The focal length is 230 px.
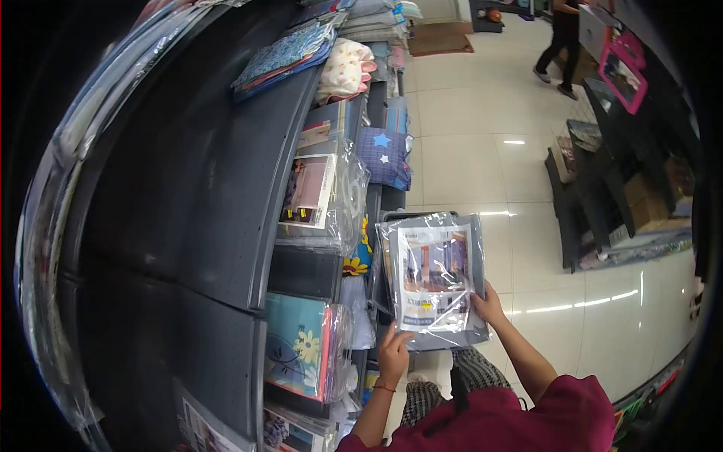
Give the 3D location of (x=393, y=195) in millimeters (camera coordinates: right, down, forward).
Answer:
(214, -167, 1431)

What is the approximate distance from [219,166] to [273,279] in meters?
0.516

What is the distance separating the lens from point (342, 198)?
0.614m

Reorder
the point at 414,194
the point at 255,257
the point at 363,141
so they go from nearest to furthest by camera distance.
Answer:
the point at 255,257 < the point at 363,141 < the point at 414,194

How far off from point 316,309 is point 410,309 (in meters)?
0.240

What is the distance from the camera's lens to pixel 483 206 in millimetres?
1220

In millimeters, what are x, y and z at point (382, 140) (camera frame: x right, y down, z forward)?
(105, -374, 1003)

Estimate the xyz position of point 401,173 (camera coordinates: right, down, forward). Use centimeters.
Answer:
(19.2, -22.0, 100.7)

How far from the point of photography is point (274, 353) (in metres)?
0.548

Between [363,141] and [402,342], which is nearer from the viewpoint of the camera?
[402,342]

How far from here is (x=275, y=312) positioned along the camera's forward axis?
1.947ft

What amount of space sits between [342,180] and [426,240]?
11.00 inches

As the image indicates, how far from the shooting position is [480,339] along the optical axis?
0.448 metres

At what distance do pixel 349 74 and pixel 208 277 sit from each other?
0.893m

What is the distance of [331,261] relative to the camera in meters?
0.718

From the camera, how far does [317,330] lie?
0.540 metres

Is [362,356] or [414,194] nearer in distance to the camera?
[362,356]

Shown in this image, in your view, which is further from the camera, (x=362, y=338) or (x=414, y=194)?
(x=414, y=194)

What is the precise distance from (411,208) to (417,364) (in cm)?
103.7

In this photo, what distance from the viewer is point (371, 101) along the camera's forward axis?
1.299 meters

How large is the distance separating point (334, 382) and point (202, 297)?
41.6 cm

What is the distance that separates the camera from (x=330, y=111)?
0.894 metres

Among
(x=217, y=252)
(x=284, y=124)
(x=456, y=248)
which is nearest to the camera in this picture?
(x=217, y=252)
